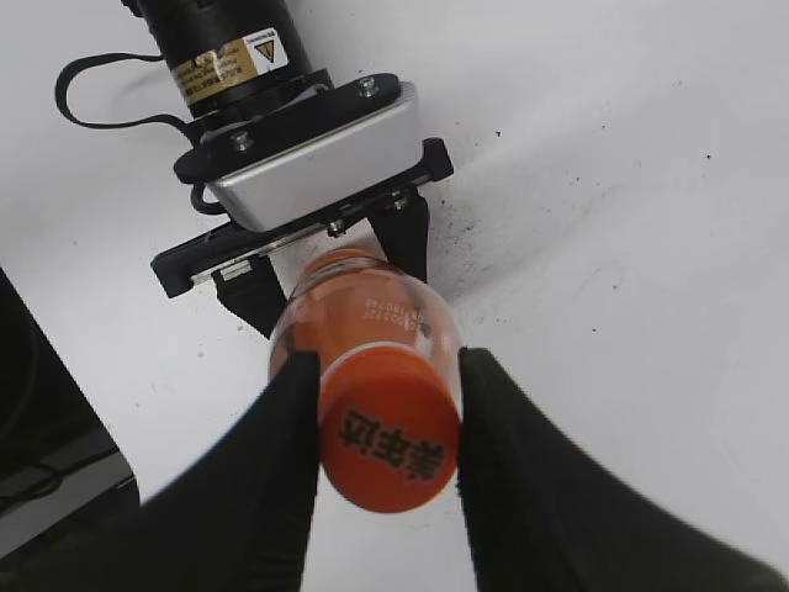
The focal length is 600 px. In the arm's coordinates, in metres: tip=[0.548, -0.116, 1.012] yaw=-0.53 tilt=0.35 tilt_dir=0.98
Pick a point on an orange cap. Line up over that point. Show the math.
Orange cap: pixel (390, 443)
Where the gripper would land: (391, 399)
Error right in the picture ≈ -0.001 m
Error up in the picture ≈ -0.005 m
Picture right, in the arm's axes = (cos(yaw), sin(yaw)) = (cos(-0.53), sin(-0.53)) = (0.863, -0.506)
Picture up, in the arm's axes = (-sin(yaw), cos(yaw)) = (0.506, 0.863)
Move = error right × picture right + error up × picture up = -0.001 × (0.863, -0.506) + (-0.005) × (0.506, 0.863) = (-0.003, -0.004) m
New position = tip + move = (0.548, -0.116) + (-0.003, -0.004) = (0.545, -0.120) m
Distance to move = √((-0.003)² + (-0.004)²) = 0.005 m
Lined up already (within 0.02 m)? 0.005 < 0.02, so yes
